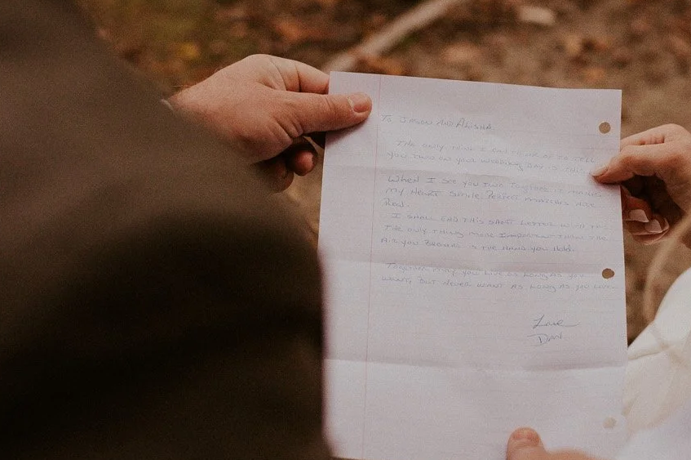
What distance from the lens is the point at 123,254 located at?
64cm

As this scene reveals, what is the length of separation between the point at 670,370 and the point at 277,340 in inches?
33.7

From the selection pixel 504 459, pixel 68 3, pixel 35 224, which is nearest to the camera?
pixel 35 224

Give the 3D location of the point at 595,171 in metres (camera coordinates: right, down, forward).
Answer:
(0.31, -0.07, 1.52)

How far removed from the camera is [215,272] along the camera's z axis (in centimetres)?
68

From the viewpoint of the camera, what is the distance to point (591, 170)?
5.01 feet

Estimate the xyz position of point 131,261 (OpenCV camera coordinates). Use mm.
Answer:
(-106, 16, 643)

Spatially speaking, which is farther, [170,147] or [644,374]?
[644,374]

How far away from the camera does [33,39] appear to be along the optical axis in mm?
701

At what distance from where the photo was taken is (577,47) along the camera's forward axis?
3.58m

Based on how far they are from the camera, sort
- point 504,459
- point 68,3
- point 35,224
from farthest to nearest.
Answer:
point 504,459 → point 68,3 → point 35,224

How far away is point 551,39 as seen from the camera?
3622 mm

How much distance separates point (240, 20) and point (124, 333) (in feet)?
10.7

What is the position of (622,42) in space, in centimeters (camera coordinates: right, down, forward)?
(81, -55, 360)

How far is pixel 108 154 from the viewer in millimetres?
663

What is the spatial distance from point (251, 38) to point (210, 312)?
122 inches

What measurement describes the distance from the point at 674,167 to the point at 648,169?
4 centimetres

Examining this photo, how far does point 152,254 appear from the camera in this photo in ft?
2.13

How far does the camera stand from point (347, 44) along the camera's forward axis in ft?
12.2

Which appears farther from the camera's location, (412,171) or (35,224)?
(412,171)

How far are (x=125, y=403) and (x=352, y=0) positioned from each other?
3325 mm

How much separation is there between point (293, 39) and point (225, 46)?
20 centimetres

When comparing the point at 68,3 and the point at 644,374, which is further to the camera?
the point at 644,374
